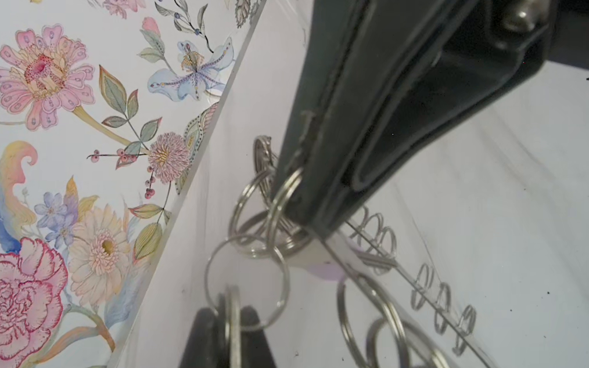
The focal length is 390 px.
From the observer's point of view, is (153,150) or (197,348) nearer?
(197,348)

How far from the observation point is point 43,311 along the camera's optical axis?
0.55m

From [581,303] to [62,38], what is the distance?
2.188ft

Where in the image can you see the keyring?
(409, 365)

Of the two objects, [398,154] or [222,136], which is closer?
[398,154]

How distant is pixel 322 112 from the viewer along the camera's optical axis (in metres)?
0.08

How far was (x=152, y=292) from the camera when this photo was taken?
2.035 ft

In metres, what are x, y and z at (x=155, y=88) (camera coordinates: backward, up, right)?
(-0.680, 0.165, -0.259)

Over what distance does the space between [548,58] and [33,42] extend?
611 mm

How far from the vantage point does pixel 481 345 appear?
1.295 ft

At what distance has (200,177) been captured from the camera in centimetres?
68.5

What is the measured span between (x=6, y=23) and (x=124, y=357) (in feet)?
1.59

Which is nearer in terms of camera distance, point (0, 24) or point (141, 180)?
point (0, 24)

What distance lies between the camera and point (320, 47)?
82 millimetres

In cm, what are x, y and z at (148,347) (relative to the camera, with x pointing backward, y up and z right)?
(-57.7, -21.5, -21.3)

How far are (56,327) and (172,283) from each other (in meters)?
0.17

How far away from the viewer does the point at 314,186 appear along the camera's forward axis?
0.279 feet

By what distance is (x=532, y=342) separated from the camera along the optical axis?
380mm
